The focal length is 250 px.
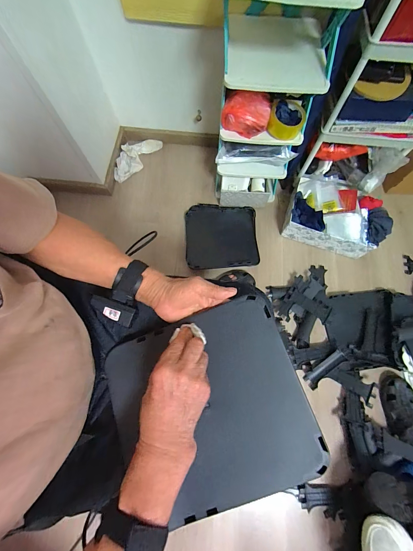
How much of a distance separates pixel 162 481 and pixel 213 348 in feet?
0.516

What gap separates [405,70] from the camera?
0.530 m

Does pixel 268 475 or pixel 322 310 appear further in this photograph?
pixel 322 310

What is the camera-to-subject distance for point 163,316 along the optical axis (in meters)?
0.389

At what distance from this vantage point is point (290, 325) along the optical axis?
835mm

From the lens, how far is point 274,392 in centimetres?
35.8

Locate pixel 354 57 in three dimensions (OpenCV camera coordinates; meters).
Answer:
(0.374, -0.554, 0.575)

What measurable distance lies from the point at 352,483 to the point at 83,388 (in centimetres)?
80.1

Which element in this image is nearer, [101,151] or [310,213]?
[310,213]

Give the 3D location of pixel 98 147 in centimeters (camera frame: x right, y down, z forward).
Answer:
(-45.6, -54.8, 102.1)

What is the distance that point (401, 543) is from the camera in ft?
1.847

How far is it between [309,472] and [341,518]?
57.4 centimetres

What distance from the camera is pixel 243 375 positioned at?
0.368 m

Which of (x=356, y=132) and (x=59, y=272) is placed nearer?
(x=59, y=272)

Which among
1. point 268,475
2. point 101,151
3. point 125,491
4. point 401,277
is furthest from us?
point 101,151

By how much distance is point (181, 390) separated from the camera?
29.9 centimetres

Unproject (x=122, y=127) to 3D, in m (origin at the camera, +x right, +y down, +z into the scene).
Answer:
(-0.341, -0.609, 0.972)

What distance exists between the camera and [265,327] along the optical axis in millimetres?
364

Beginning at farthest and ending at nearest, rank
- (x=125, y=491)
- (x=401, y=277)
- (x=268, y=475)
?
(x=401, y=277) → (x=268, y=475) → (x=125, y=491)

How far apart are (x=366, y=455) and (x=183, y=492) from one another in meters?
0.618

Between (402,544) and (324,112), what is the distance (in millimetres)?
1046

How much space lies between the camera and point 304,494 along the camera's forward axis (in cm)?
72.6

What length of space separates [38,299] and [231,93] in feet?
2.065
